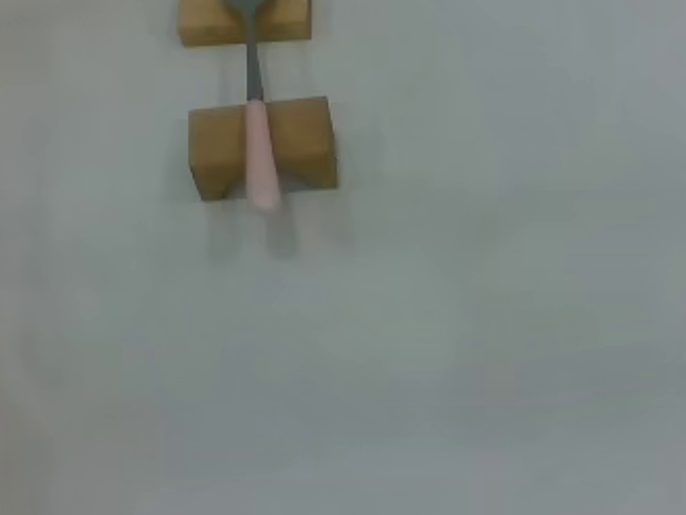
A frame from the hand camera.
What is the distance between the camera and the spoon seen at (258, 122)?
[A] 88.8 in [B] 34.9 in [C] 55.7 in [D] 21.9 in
[D] 21.9 in
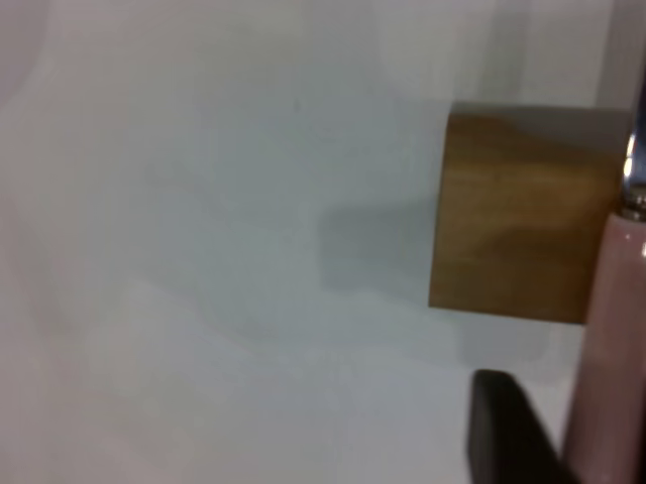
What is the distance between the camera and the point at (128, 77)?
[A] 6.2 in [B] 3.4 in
[A] 6.2 in
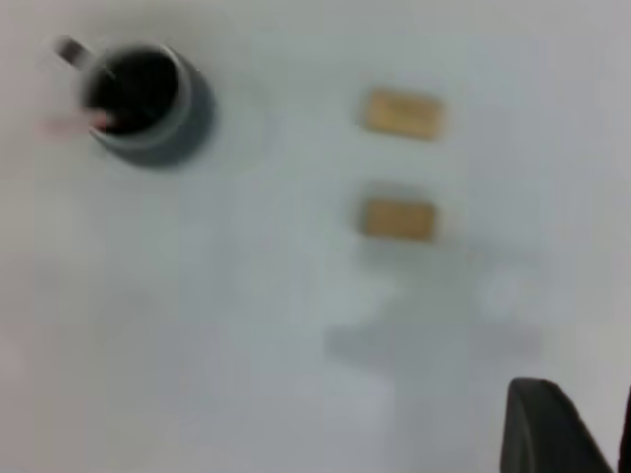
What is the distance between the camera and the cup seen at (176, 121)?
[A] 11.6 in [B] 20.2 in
[B] 20.2 in
